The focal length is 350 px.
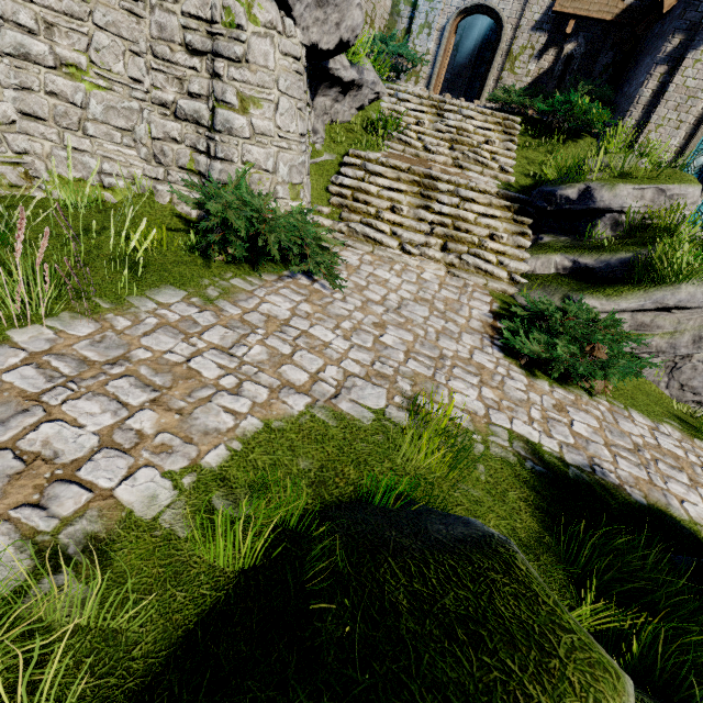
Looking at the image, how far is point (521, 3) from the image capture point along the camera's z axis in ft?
40.3

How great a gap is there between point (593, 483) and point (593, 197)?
20.8 feet

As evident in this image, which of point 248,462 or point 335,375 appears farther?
point 335,375

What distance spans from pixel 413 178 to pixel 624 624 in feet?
28.4

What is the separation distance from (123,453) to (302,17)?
7.12m

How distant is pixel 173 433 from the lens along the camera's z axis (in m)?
2.75

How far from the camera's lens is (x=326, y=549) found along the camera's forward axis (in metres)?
2.11

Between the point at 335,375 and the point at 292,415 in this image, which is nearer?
the point at 292,415

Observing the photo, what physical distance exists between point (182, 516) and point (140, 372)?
147cm

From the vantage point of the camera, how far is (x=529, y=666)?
137cm

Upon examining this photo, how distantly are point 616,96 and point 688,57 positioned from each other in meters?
3.25

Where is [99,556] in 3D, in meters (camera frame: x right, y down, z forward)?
(-1.44, 1.17, 2.01)

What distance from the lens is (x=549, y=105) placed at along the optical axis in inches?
426

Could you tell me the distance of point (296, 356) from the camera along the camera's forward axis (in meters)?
4.06

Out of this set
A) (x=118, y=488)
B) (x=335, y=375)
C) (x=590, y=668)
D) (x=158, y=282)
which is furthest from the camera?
(x=158, y=282)

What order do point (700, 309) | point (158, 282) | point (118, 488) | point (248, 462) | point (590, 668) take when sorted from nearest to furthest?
point (590, 668) < point (118, 488) < point (248, 462) < point (158, 282) < point (700, 309)

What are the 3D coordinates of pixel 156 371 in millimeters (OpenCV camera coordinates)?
(-1792, 187, 3230)

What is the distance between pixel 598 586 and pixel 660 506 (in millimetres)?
1831

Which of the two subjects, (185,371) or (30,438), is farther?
(185,371)

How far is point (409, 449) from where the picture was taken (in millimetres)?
3170

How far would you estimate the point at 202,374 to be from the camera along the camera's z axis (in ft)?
11.1

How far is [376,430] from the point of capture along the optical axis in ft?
11.4

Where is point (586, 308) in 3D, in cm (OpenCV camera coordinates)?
(410, -76, 615)
